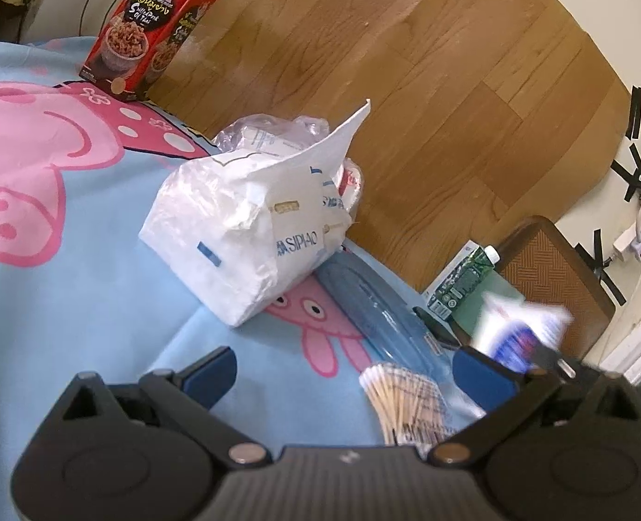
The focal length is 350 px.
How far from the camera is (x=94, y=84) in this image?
0.302 meters

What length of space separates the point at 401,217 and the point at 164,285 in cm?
40.6

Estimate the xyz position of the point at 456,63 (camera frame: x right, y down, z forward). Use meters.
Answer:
(0.188, -0.285, 0.410)

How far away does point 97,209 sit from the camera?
17.2cm

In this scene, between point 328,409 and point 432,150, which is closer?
point 328,409

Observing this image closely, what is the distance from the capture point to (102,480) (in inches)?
1.73

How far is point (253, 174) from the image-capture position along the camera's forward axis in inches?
6.51

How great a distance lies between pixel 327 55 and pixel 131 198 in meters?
0.366

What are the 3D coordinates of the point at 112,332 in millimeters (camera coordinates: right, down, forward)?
(-89, 30, 126)

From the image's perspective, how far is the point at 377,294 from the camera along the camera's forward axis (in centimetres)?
26.7

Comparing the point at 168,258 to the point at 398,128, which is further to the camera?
the point at 398,128

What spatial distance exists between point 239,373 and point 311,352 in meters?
0.060

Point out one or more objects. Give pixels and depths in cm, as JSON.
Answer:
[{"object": "blue tablecloth", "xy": [86, 312], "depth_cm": 12.2}, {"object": "SIPIAO tissue pack", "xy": [253, 229], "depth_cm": 16.6}]

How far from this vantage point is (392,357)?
253 mm

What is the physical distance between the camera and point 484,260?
45.2cm

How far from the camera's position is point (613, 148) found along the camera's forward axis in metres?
0.402

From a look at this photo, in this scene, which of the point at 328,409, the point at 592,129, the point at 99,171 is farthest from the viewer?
the point at 592,129

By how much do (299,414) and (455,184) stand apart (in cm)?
43.1
